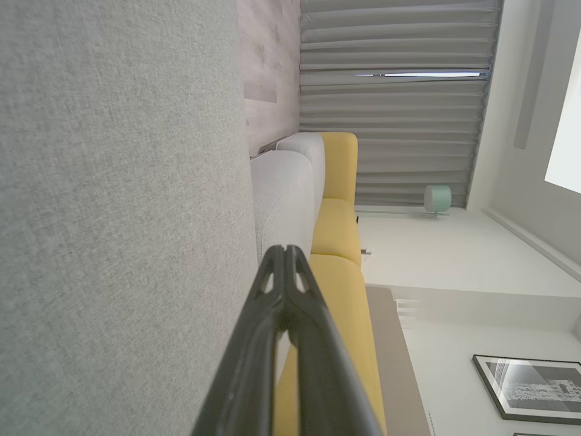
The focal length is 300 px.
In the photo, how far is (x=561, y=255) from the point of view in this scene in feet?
7.592

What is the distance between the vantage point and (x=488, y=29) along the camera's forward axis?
3027mm

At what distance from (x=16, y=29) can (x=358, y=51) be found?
370.1 cm

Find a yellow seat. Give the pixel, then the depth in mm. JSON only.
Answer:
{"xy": [339, 242], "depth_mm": 1912}

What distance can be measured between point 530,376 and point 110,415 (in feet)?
7.123

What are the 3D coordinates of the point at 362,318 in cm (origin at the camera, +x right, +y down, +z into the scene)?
(30.9, 43.1, 125.2)

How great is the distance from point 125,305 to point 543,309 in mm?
2531

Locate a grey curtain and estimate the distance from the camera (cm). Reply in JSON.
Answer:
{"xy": [397, 122], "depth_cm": 342.3}

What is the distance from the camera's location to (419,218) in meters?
3.278

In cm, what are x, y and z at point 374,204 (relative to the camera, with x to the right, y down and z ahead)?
(106.1, -17.1, 376.0)

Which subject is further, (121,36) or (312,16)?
(312,16)

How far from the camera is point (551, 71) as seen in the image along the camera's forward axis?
8.593 feet

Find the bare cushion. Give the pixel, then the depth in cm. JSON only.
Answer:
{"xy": [63, 212], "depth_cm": 11.9}

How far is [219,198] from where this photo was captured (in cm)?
27.7

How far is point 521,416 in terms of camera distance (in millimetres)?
1349

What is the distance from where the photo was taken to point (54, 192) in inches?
4.53

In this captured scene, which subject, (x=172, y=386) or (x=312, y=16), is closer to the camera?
(x=172, y=386)

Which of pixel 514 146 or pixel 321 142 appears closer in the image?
pixel 321 142

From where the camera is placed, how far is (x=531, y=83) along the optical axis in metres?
2.903

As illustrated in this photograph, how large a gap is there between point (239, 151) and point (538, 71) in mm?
3663
